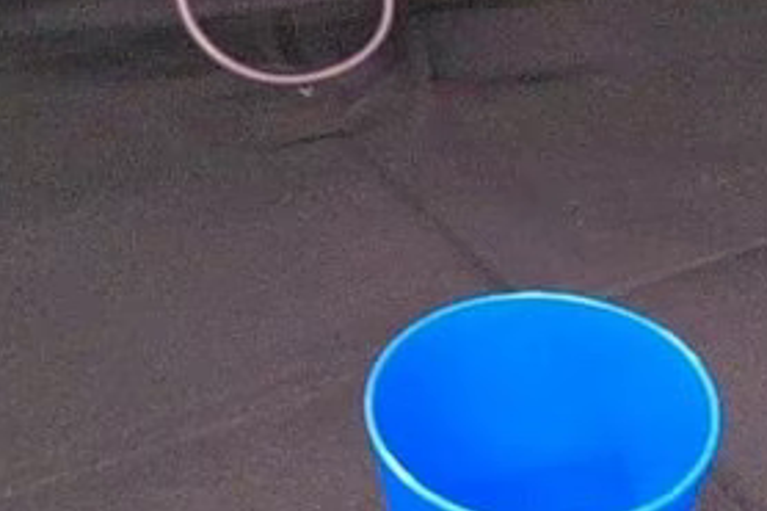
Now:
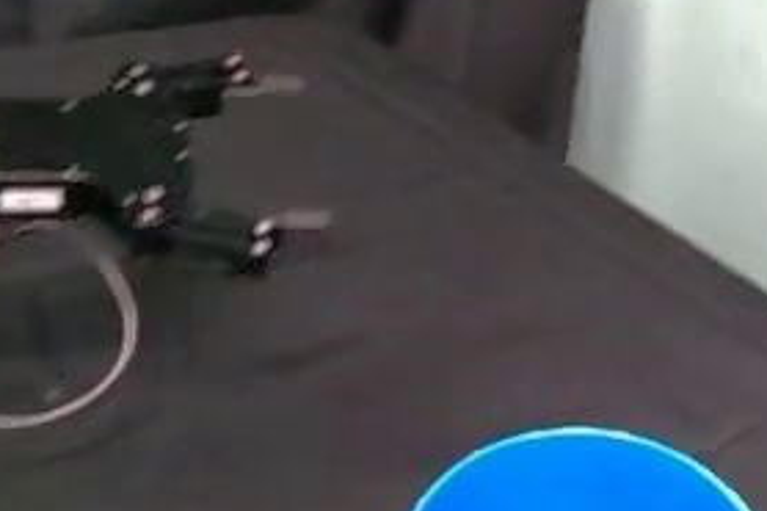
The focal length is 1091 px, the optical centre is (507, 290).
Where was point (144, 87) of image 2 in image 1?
out of view
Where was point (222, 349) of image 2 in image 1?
[465, 66]
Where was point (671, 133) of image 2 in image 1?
out of view
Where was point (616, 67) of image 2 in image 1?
out of view
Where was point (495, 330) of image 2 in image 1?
[746, 61]
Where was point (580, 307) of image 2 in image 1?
out of view
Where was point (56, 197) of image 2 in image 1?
out of view
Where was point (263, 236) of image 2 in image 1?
out of view
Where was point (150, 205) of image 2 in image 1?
out of view
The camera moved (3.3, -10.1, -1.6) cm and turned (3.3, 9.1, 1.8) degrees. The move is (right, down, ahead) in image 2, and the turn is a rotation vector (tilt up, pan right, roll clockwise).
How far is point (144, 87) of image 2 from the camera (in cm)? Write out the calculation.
Match in image 1: out of view, so can't triangulate
Depth by eye ≈ 43.7 cm
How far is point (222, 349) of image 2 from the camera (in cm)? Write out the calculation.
Match in image 1: (465, 66)
Lens distortion: small
With the camera's turn undone = (465, 66) rotated by (-3.3, -9.1, -1.8) degrees = (284, 131)
Parallax in y = 131 - 349 = -218 px
Pixels from centre = 131 - 290 = -159 px
Depth = (focal length * move down - pixels from centre * move ahead) / parallax = (1091 * (-10.1) - (-159) * (-1.6)) / (-218) = (-11019.1 - 254.4) / (-218) = -11273.5 / (-218) = 51.7 cm
